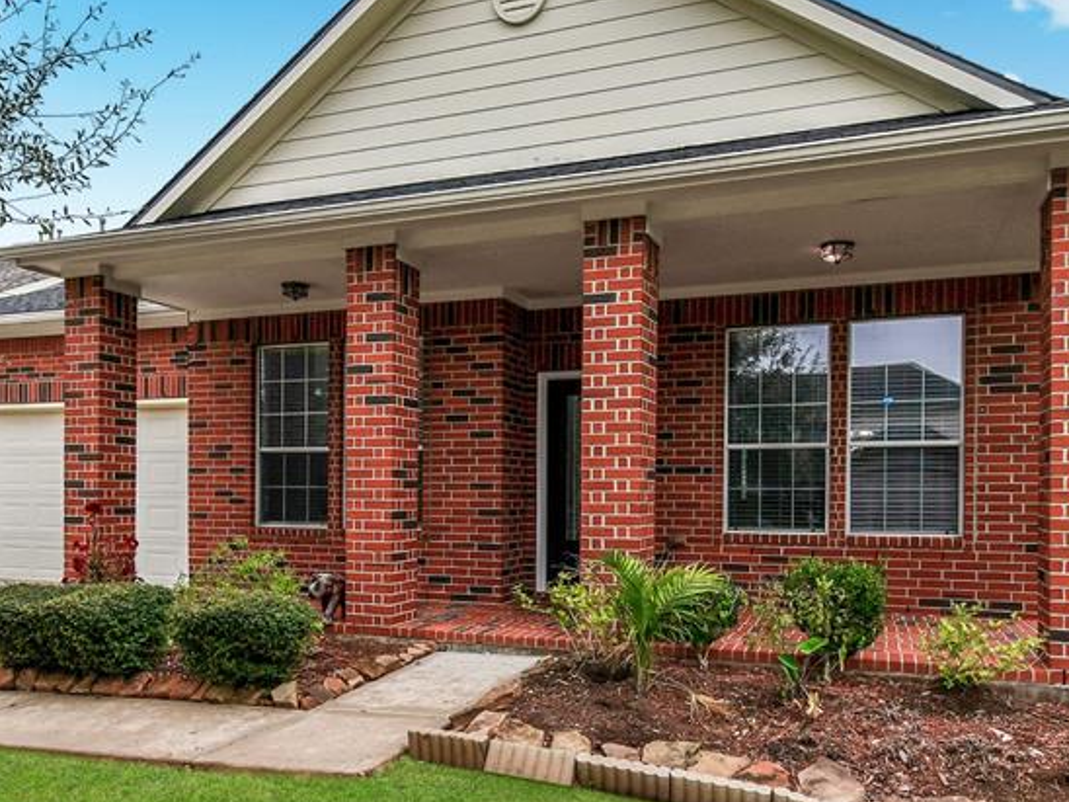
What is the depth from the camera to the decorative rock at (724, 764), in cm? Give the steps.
Opposite edges: (696, 757), (748, 766)
True span across the line of sight ≈ 24.1 cm
Apparent span = √((748 - 696)² + (766 - 757)²) = 53 px
Focal length ≈ 890 px
Depth = focal length · true span / apparent span = 890 · 24.1 / 53 = 404.7 cm
